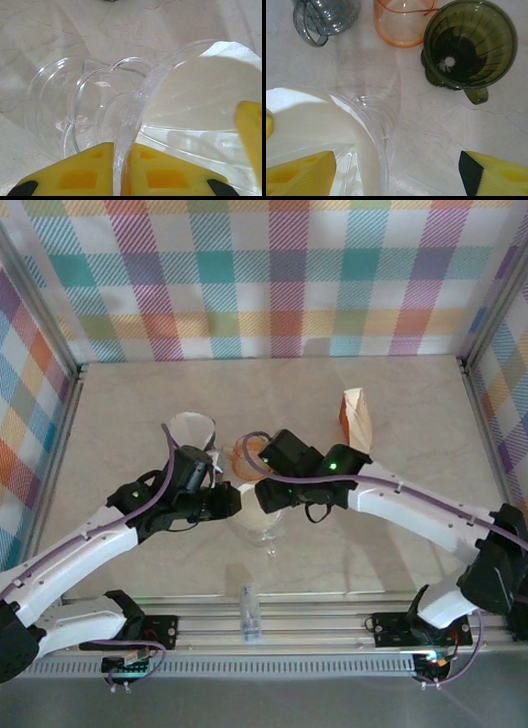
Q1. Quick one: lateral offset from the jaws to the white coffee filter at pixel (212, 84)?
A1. Right: 5.1cm

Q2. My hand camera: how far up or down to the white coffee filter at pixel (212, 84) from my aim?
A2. Up: 0.6cm

